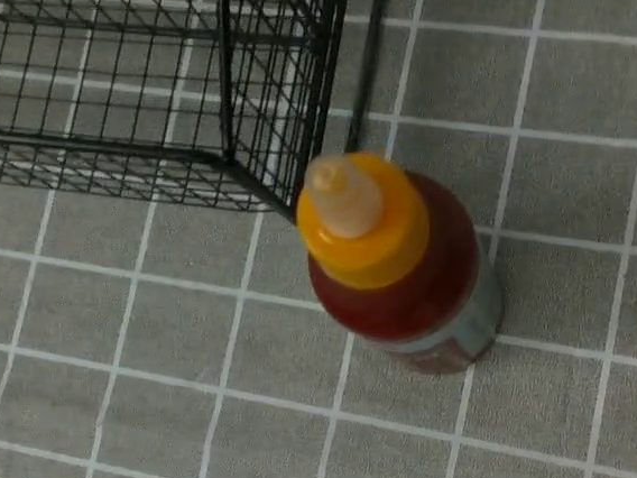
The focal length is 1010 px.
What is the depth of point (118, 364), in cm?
41.1
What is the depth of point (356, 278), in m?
0.259
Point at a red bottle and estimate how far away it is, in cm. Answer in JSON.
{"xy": [400, 272], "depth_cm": 26.1}
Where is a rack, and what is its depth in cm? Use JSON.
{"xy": [66, 38], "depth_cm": 44.0}
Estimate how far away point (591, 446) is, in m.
0.364
